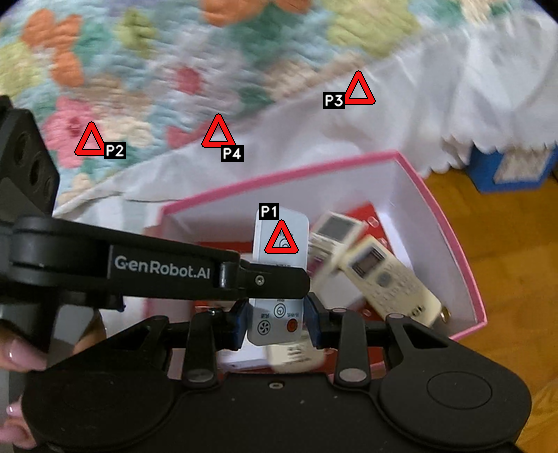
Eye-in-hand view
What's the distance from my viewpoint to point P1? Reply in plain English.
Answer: Estimated at 14 centimetres.
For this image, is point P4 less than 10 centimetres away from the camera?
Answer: no
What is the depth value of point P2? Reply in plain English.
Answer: Point P2 sits about 36 centimetres away.
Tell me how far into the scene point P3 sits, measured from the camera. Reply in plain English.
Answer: 26 centimetres, roughly.
